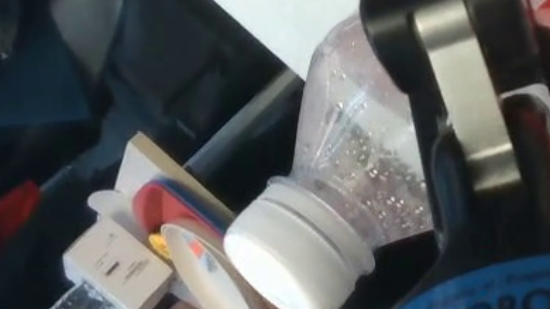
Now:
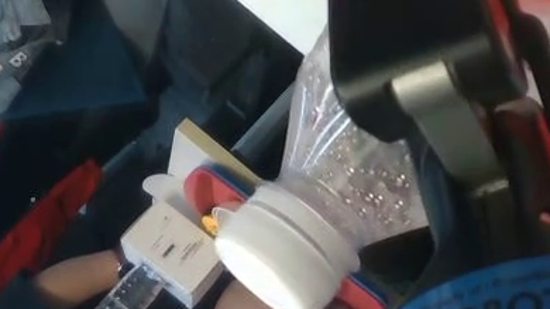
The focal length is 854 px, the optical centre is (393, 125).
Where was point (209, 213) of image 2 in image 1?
[157, 231]
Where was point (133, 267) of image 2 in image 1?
[73, 285]
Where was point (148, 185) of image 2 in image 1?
[94, 201]
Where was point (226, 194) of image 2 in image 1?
[177, 210]
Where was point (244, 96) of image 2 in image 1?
[197, 115]
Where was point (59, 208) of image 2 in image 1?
out of view
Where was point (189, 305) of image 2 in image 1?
out of view
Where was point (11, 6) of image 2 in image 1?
out of view
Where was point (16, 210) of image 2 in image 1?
out of view
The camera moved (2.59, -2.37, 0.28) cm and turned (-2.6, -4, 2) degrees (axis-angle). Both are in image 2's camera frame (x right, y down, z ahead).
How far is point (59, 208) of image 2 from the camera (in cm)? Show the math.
In image 1: out of view, so can't triangulate
Depth by eye ≈ 220.2 cm
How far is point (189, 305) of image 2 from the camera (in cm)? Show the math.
In image 1: out of view, so can't triangulate
Depth by eye ≈ 142.2 cm
